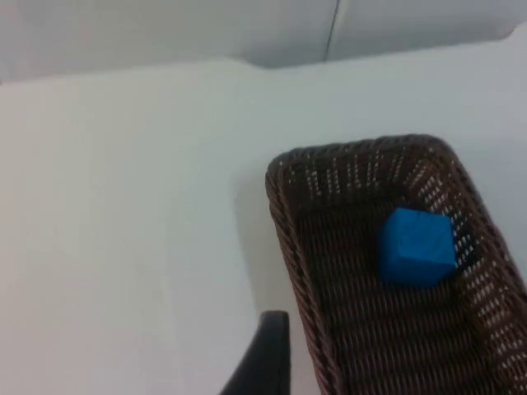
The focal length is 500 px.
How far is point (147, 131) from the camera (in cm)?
55.2
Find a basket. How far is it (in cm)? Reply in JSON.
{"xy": [284, 215], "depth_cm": 43.4}
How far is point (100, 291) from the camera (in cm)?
45.3
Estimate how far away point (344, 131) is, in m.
0.582
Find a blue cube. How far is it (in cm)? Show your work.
Position in the image: (416, 245)
Opposite edges: (378, 247), (454, 247)
Apparent size = 454 - 378 = 76 px
Physical size ≈ 7.0 cm
Depth = focal length × physical size / apparent size = 500 × 7.0 / 76 = 46.1 cm
